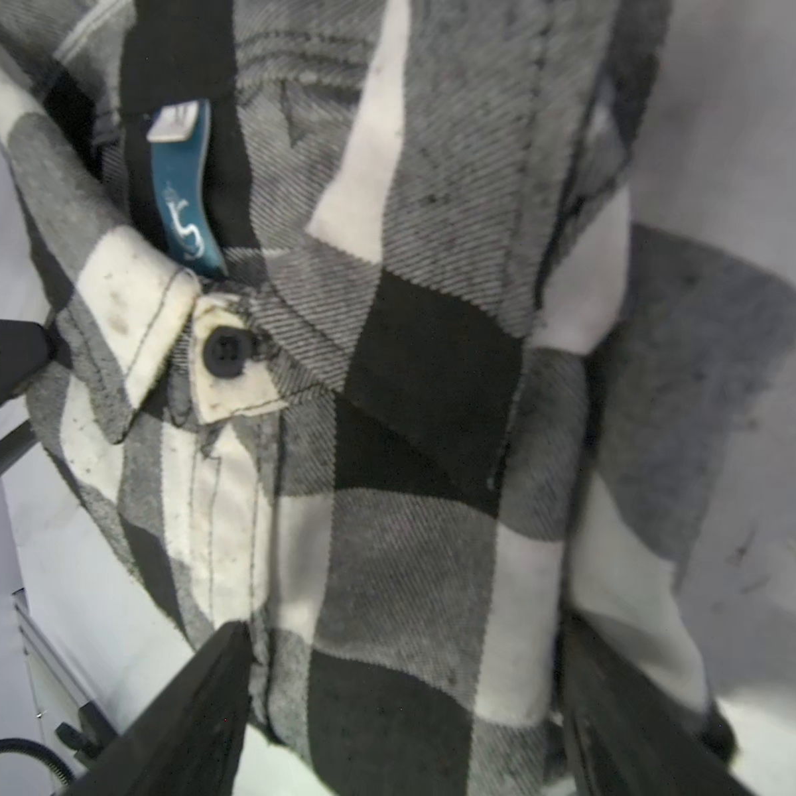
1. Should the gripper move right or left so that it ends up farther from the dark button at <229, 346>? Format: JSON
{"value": "right"}
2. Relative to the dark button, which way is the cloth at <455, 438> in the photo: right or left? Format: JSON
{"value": "right"}
